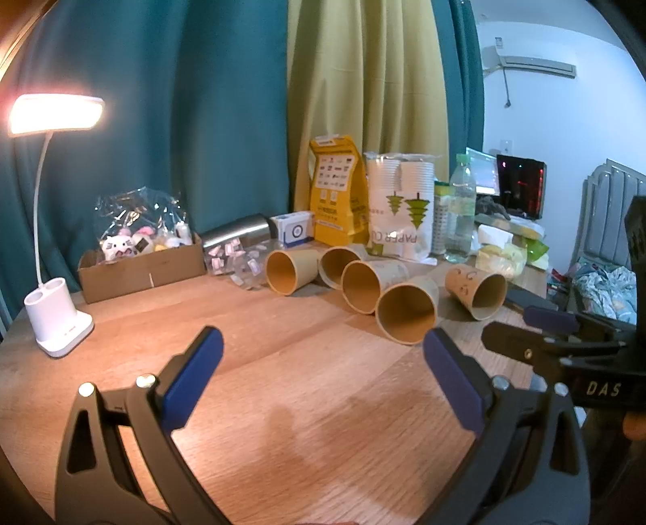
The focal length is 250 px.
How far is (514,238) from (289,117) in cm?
63.8

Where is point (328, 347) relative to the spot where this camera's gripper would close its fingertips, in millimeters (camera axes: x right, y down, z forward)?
(7, 60, 136)

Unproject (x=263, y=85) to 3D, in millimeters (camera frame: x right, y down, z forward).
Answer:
(-131, -401, 443)

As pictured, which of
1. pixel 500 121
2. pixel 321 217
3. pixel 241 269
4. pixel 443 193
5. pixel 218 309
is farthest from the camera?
pixel 500 121

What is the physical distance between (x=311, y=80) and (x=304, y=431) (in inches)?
25.45

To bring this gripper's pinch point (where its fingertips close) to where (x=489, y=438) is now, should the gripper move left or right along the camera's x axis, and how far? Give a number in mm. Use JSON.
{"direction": "right", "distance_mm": 44}

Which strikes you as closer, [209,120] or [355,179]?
[209,120]

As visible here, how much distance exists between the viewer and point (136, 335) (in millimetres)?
250

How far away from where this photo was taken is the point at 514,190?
143.1 centimetres

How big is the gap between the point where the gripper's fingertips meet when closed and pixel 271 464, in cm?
11.6

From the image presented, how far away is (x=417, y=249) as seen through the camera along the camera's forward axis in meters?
0.49

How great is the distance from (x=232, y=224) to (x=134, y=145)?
0.29 metres

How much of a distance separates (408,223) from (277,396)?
409mm

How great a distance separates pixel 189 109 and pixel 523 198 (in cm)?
209.8

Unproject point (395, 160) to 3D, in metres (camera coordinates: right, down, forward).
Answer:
(0.153, -0.210, 0.465)

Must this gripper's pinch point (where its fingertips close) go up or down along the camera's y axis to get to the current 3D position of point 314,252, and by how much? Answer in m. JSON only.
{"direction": "up", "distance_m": 0.051}

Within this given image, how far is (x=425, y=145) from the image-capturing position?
0.80 m

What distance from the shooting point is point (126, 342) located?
0.764ft

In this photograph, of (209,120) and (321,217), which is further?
(321,217)

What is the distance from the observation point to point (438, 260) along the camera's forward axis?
0.51 metres

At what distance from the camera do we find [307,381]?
0.714 feet

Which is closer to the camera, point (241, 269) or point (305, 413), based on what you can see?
point (305, 413)

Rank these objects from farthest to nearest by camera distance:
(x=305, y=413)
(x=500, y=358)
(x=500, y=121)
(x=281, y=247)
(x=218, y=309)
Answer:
(x=500, y=121), (x=281, y=247), (x=218, y=309), (x=500, y=358), (x=305, y=413)

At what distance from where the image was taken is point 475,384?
62mm

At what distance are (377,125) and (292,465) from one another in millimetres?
810

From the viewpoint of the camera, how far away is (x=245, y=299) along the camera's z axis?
36.6cm

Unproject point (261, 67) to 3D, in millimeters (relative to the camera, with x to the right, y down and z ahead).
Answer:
(-137, -442, 420)
